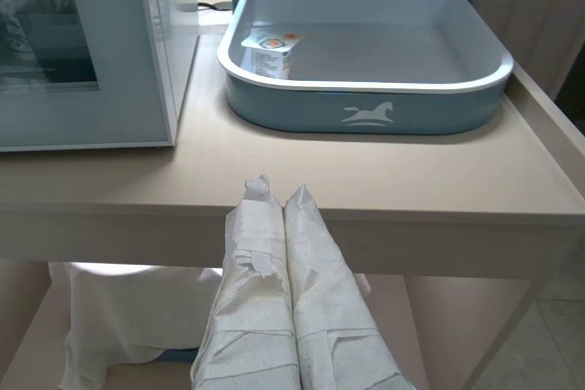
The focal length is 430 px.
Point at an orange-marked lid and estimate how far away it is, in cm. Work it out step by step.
Position in the image: (271, 52)
Edges: (246, 39), (296, 43)
Apparent span = √((296 - 246)² + (43 - 39)²) = 50 px
Physical span ≈ 6.2 cm
Distance = focal length · physical span / apparent span = 430 · 6.2 / 50 = 53.3 cm
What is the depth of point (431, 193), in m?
0.412
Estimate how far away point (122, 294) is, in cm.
70.8
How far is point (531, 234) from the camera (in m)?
0.414
